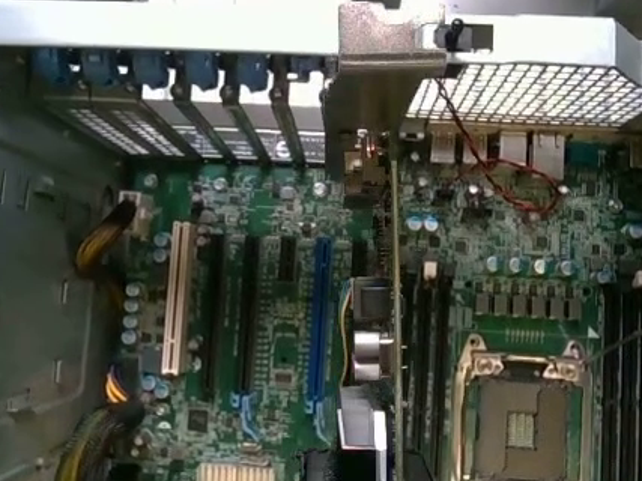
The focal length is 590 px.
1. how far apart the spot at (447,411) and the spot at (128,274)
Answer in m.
~0.200 metres
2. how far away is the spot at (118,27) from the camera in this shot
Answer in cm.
~20.3 centimetres
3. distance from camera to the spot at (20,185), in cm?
~24.8 centimetres
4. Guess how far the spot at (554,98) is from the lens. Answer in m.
~0.265 metres
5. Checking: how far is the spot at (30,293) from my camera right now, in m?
~0.260 metres
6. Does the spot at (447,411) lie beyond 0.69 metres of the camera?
no
